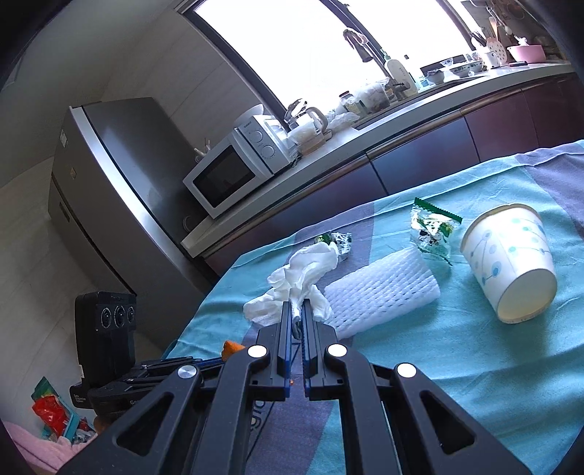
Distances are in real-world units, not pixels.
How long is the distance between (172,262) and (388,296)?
833 millimetres

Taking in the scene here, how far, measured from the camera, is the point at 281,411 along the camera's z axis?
0.169m

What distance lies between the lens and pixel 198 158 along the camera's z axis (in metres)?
1.018

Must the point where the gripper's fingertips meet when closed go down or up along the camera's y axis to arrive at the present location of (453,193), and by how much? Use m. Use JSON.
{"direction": "up", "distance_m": 0.117}

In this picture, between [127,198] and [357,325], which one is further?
[127,198]

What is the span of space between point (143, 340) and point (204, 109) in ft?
5.273

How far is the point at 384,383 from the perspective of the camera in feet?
0.209

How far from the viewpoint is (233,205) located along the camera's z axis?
990 millimetres

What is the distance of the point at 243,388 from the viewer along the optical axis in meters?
0.058

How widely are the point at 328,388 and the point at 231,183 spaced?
0.936m

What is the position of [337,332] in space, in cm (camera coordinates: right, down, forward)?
(4.0, 7.2, 19.3)

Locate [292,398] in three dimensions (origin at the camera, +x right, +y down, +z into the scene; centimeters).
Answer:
(-0.1, 13.4, 17.6)

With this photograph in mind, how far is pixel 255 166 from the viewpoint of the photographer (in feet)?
2.637

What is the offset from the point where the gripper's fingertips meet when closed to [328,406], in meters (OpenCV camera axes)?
(0.027, 0.088, 0.021)

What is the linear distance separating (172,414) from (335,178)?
639mm

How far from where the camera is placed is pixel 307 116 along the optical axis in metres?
0.940

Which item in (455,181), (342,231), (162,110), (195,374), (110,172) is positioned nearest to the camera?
(195,374)

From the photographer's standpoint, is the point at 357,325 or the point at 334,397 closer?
the point at 334,397

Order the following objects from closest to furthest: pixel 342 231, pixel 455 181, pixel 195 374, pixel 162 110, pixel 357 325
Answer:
pixel 195 374 < pixel 357 325 < pixel 455 181 < pixel 342 231 < pixel 162 110

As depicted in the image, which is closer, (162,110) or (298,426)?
(298,426)

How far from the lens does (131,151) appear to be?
75.6 cm

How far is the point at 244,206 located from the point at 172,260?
0.369m

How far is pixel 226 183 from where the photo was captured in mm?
900

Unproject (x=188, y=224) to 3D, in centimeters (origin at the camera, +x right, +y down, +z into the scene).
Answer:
(-47.8, -12.9, 93.2)

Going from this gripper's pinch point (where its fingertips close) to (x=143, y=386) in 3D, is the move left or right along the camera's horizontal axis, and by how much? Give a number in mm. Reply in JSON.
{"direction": "left", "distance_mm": 111}

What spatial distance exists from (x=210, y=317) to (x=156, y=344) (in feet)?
4.394

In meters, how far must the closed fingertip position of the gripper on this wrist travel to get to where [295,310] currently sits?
0.006
